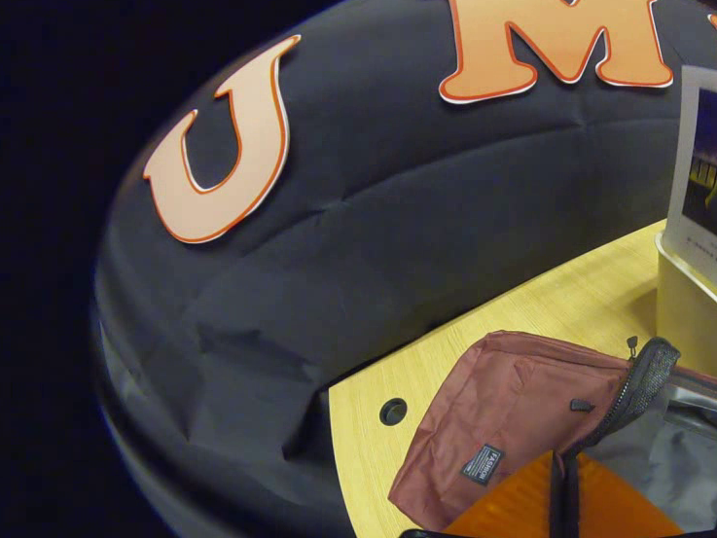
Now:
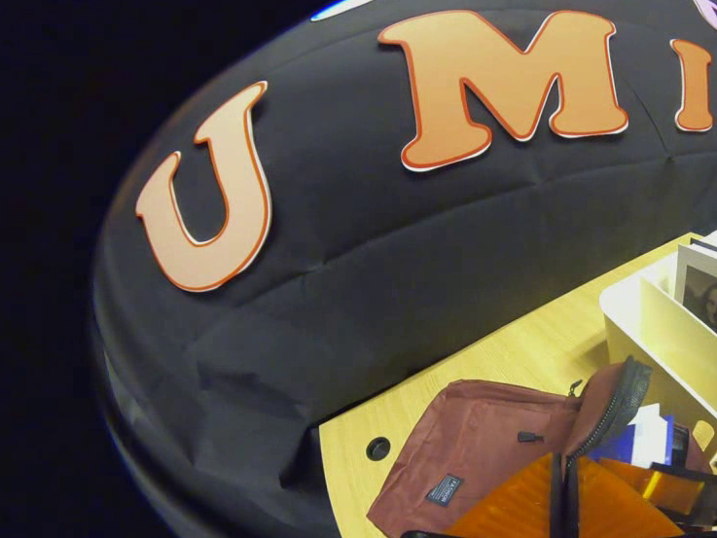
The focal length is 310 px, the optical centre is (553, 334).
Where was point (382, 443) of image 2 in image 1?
[398, 405]
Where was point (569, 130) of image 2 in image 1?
[616, 79]
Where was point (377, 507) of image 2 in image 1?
[400, 481]
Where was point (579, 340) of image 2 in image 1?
[618, 293]
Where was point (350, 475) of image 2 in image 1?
[361, 443]
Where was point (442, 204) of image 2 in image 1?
[480, 139]
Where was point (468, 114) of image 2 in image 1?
[513, 53]
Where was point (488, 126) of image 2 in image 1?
[534, 66]
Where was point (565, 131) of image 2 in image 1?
[612, 79]
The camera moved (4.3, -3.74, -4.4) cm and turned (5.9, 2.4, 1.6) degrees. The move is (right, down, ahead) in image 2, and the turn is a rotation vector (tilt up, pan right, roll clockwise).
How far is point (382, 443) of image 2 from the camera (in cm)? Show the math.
Match in image 1: (398, 405)
Lens distortion: too large to triangulate
Depth by eye ≈ 48.5 cm
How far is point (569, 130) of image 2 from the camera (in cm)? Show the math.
Match in image 1: (616, 79)
Lens distortion: too large to triangulate
Depth by eye ≈ 39.3 cm
